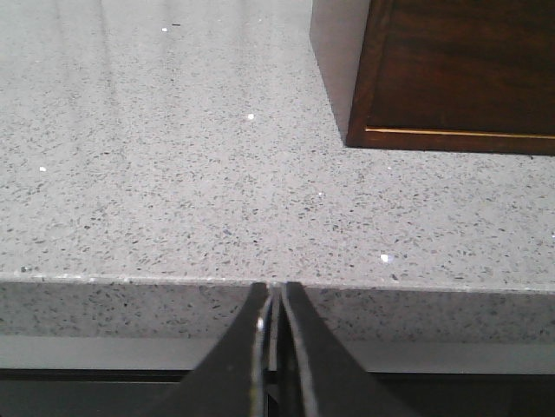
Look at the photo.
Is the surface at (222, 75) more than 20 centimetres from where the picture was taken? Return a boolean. True
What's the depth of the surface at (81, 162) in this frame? Approx. 25.8 centimetres
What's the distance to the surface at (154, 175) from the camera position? Approx. 25.0 centimetres
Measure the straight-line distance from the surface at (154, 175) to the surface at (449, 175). Approx. 17.7 centimetres
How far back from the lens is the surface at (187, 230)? Approx. 21.2 centimetres
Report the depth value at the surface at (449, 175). Approx. 26.2 centimetres
